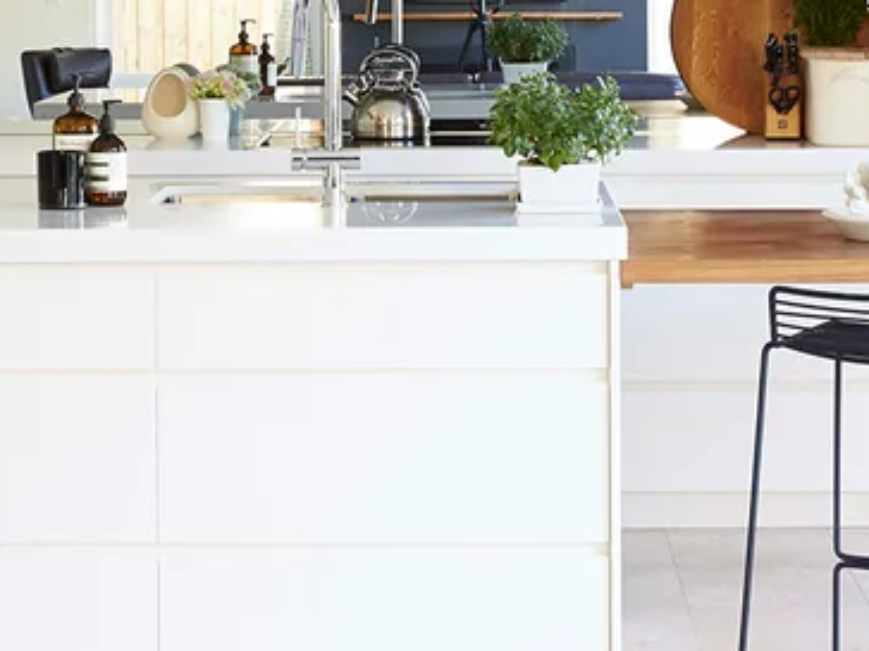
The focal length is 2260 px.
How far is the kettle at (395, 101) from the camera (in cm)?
552.7
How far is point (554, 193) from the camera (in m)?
4.141
